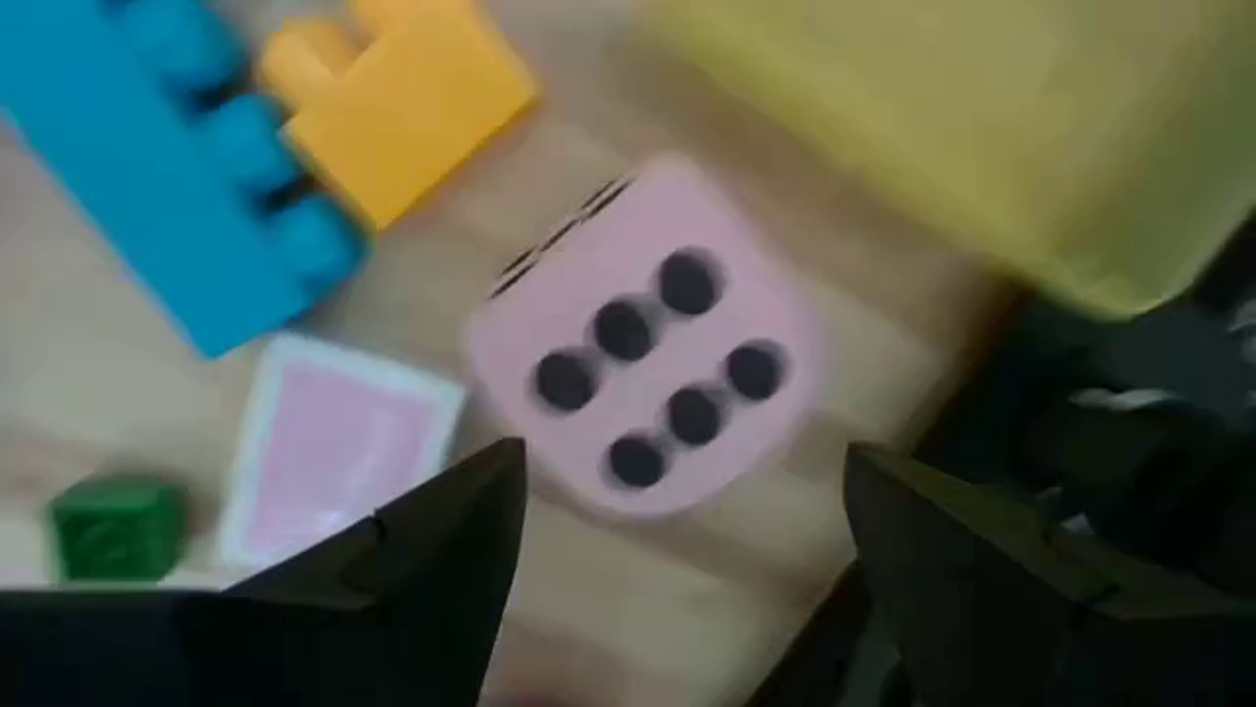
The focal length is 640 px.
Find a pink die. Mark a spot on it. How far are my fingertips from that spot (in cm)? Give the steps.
Where the fingertips would meet: at (689, 466), depth: about 10.9 cm
Pink die: at (638, 364), depth: about 16.0 cm
Ahead = object depth - fingertip depth = 16.0 - 10.9 = 5.1 cm
Right of the fingertips: about -0.8 cm
Down from the fingertips: about -1.7 cm
Distance = sqrt(ahead^2 + right^2 + down^2) = sqrt(5.1^2 + (-0.8)^2 + (-1.7)^2) = 5.4 cm
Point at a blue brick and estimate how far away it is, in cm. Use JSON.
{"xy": [169, 177], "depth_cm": 17.8}
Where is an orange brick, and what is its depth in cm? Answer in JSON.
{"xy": [403, 89], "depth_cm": 17.9}
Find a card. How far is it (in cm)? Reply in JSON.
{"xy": [336, 462], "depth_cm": 22.2}
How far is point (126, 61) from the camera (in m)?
0.169
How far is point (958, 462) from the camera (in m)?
0.246
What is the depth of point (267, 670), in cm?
4.3
